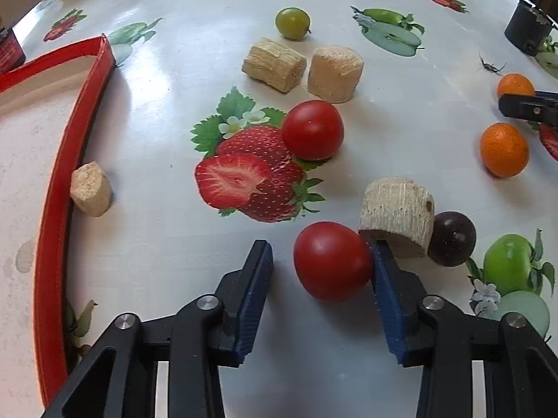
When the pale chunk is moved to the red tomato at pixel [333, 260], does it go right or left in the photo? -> right
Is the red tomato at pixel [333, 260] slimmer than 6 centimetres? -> yes
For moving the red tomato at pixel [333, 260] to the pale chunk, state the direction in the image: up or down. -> up
